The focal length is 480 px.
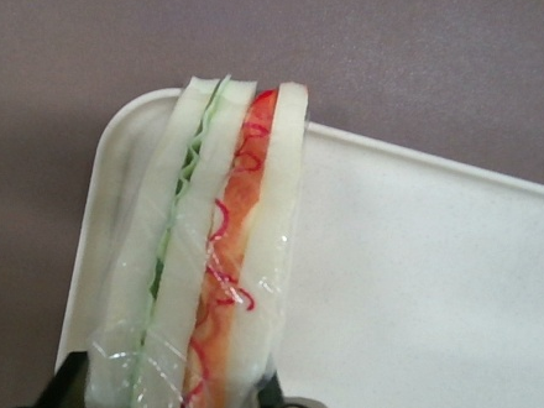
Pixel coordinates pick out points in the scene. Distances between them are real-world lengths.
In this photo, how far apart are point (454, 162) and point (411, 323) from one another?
74mm

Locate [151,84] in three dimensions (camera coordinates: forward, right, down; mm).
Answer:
(205, -52, -52)

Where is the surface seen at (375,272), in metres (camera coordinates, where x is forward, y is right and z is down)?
(0.219, 0.046, 0.031)

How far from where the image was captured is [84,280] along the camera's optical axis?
8.48 inches

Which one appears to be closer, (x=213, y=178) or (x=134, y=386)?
(x=134, y=386)

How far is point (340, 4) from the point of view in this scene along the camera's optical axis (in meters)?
0.201

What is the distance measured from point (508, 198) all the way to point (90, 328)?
197 millimetres

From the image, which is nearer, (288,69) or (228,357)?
(228,357)

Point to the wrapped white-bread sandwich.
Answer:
(202,297)

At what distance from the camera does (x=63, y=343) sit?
221 millimetres

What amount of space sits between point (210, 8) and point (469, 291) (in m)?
0.167

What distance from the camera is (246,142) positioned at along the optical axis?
155 millimetres

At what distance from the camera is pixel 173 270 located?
0.439ft

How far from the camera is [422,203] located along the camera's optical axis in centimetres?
21.5

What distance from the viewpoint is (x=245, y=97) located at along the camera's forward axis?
0.169 metres

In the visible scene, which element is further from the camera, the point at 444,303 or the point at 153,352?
the point at 444,303

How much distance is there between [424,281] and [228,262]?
4.66 inches

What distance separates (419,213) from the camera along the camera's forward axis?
0.707 ft
